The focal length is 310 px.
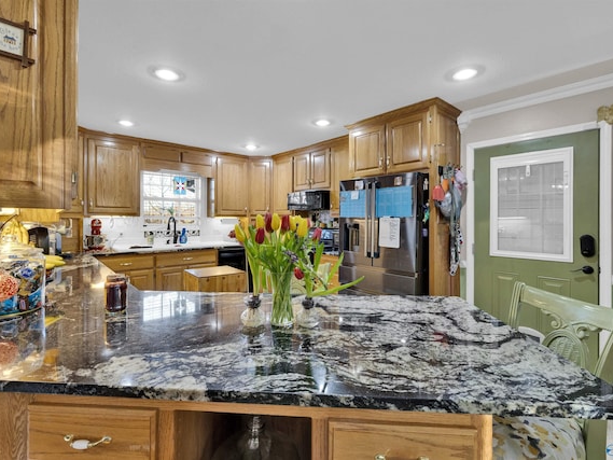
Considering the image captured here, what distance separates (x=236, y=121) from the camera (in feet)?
10.9

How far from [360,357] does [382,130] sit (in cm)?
271

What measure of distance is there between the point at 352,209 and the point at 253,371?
2.70m

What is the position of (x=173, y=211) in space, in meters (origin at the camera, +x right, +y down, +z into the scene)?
(-2.07, -0.29, 4.77)

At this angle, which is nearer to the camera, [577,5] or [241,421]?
[241,421]

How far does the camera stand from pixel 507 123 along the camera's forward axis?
9.17ft

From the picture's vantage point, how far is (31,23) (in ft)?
3.30

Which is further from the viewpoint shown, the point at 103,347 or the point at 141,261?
the point at 141,261

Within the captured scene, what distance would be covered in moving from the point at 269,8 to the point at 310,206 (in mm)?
2724

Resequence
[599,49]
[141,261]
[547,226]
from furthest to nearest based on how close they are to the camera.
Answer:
1. [141,261]
2. [547,226]
3. [599,49]

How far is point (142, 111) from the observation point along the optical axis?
303 cm

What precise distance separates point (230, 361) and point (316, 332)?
13.0 inches

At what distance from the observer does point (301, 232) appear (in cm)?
105

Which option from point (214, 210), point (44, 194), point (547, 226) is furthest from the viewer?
point (214, 210)

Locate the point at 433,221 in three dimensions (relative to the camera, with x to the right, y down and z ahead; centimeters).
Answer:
(116, -8, 281)

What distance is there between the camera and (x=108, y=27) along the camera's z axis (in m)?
1.73

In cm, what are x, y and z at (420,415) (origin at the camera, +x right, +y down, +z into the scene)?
(26, 42, 69)

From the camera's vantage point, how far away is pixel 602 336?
231 centimetres

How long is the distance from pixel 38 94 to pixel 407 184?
2.57 meters

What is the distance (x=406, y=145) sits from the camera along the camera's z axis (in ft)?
9.58

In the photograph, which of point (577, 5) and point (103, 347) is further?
point (577, 5)

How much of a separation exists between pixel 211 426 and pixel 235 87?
2372mm

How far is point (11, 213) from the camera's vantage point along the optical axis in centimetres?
160
